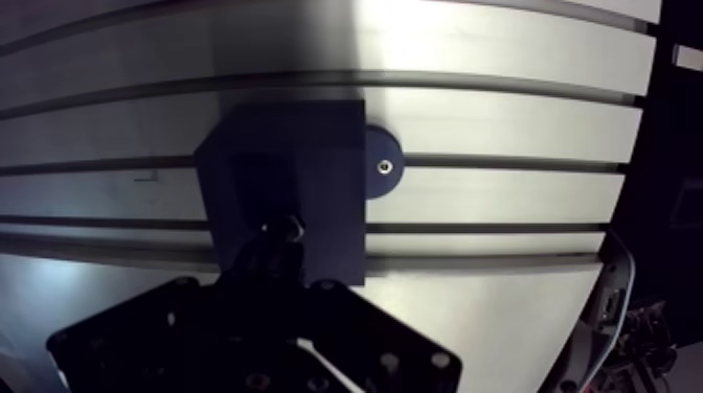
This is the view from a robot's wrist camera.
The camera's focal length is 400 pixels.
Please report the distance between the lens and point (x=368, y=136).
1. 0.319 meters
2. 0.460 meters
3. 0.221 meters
3
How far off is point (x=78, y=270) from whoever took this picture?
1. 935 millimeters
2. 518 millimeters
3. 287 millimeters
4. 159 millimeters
3
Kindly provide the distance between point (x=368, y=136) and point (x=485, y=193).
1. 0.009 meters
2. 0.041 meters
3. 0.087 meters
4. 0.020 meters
3
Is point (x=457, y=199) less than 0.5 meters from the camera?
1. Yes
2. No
1
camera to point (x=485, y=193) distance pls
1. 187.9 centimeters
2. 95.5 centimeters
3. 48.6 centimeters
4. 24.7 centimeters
4
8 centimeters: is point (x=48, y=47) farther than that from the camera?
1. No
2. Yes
2
